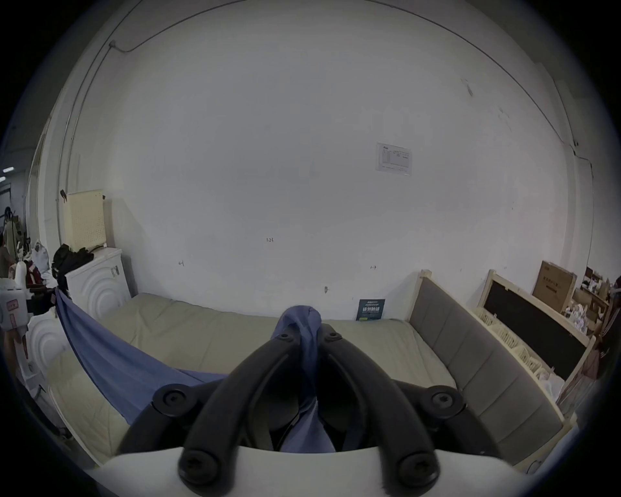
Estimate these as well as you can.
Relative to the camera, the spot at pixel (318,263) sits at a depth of 104.5 centimetres.
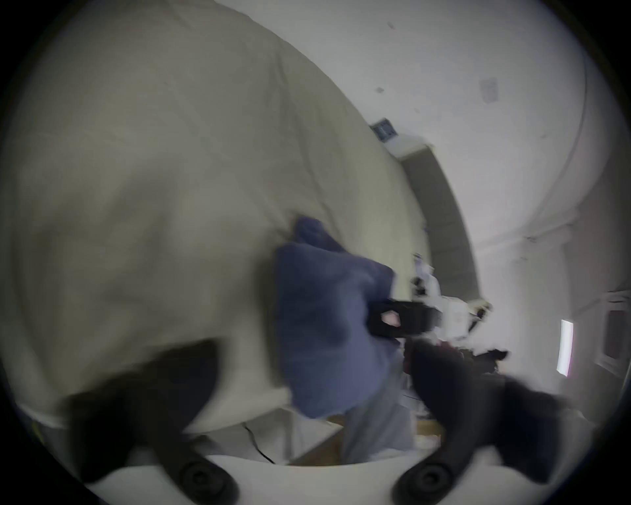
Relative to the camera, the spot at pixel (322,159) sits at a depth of 30.9 centimetres.
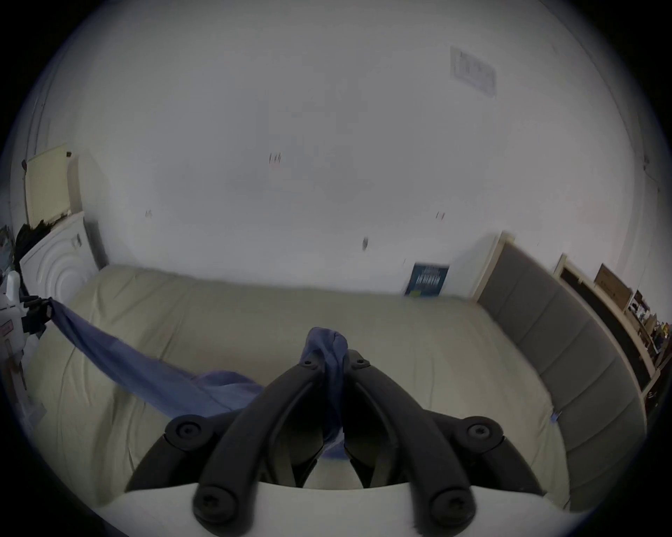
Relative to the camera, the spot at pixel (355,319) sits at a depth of 61.6 centimetres.
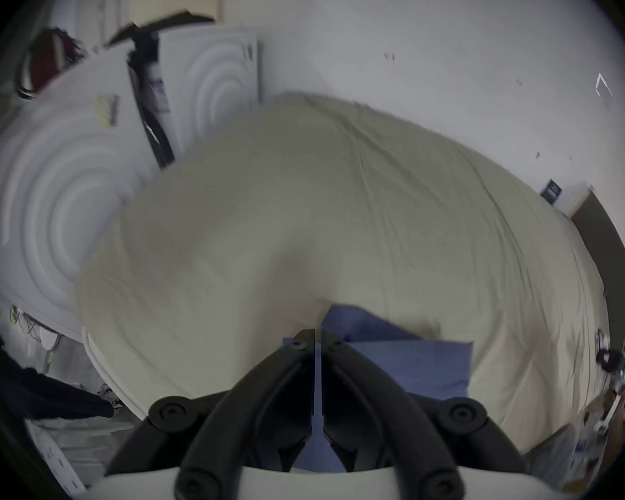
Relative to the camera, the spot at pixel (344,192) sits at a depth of 39.4 centimetres.
